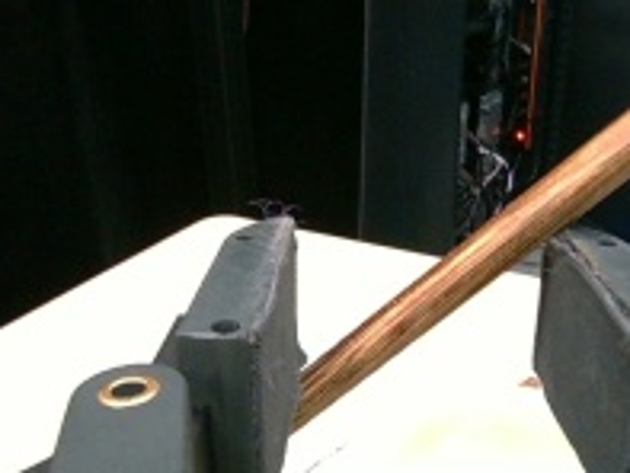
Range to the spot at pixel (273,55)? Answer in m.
1.43 m.
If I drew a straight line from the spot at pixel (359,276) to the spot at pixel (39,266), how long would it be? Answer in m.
0.93 m.
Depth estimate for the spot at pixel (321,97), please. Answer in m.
1.41 m.
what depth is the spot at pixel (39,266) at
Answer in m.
1.30 m.
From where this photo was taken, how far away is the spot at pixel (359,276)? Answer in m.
0.54 m.
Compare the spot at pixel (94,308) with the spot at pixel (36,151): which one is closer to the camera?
The spot at pixel (94,308).
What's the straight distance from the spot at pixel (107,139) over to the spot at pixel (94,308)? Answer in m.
0.88 m.
